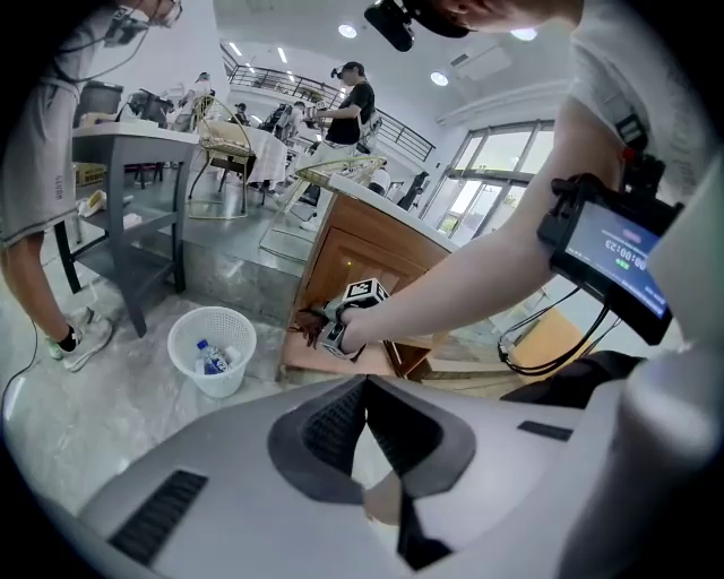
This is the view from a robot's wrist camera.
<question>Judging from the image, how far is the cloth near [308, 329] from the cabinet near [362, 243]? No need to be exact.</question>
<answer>249mm</answer>
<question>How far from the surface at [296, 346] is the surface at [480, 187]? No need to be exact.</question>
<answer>4897mm</answer>
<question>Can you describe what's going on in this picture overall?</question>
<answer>Several people are in a bright, white-walled room with tables, chairs and large windows. In the foreground, someone with a screen strapped to their arm is reaching toward a wooden cabinet. A white basket with a plastic bottle in it stands on the floor nearby.</answer>
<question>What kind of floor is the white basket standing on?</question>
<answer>A shiny, marble-look floor</answer>
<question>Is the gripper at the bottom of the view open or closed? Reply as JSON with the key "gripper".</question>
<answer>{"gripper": "open"}</answer>
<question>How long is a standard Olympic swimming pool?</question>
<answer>50 metres</answer>
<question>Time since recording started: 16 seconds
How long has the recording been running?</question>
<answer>16 seconds</answer>
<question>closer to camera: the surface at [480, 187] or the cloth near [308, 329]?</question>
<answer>The cloth near [308, 329]</answer>
